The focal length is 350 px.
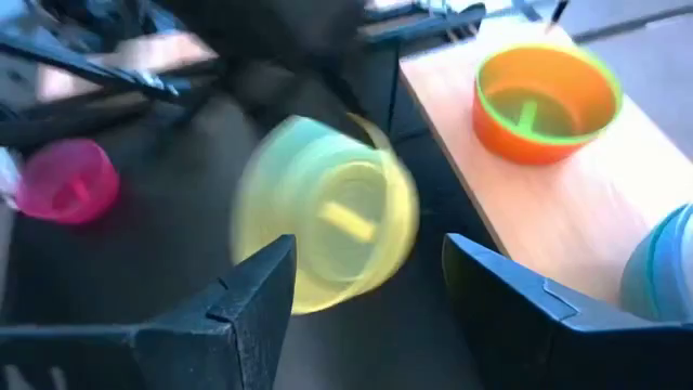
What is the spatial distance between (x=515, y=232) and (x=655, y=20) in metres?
2.277

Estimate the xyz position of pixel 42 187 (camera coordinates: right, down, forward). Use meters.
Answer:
(-0.433, -0.011, 0.498)

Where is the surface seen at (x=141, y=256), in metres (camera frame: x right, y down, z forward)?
(-0.269, 0.079, 0.460)

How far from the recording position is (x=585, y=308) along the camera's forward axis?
0.062 meters

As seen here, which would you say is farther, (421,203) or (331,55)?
(421,203)

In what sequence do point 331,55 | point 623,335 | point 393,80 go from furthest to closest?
point 393,80
point 331,55
point 623,335

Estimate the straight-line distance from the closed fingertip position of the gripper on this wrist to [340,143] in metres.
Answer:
0.116

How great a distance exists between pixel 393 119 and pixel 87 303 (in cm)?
48.3

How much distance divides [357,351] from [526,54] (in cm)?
35.0

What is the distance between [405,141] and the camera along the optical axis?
20.76 inches

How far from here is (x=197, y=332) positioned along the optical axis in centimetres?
5.1

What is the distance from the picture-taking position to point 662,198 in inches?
12.00

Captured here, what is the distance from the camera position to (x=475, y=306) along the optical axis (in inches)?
3.36

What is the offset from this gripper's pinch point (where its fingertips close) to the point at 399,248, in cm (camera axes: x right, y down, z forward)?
(1.8, 1.0, 7.9)

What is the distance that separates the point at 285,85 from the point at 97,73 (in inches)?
19.33

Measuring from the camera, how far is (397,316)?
0.408 meters

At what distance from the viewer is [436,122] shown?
1.173ft

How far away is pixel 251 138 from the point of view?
0.546 meters

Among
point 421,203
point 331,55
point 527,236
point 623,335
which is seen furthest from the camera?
point 421,203

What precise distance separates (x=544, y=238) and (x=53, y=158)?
0.639 m

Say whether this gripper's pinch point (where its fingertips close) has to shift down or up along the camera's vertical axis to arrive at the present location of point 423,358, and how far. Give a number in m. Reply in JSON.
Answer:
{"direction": "down", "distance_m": 0.160}

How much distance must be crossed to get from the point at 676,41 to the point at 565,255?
2.205 meters

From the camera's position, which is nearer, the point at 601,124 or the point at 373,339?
the point at 601,124

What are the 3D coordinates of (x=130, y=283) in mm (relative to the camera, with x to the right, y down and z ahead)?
(-273, 111, 443)

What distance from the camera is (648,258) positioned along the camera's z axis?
20.9 centimetres

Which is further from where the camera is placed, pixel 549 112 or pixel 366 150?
pixel 549 112

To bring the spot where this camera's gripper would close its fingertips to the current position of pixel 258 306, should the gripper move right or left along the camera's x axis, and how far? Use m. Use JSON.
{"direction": "left", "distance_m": 0.028}
